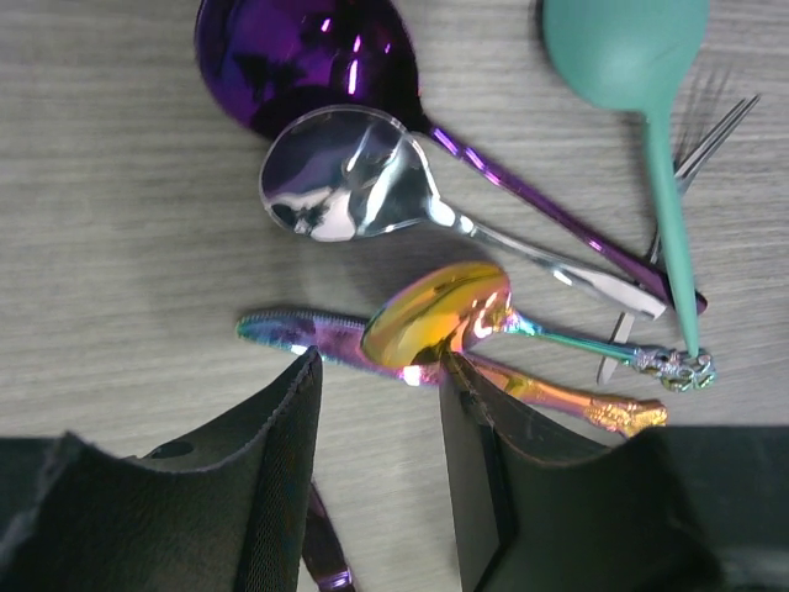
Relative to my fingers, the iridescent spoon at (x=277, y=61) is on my left.
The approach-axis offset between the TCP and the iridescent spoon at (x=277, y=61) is 14 millimeters.
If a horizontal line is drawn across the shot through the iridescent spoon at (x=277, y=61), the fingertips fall below it.
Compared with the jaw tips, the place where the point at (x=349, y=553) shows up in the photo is lower.
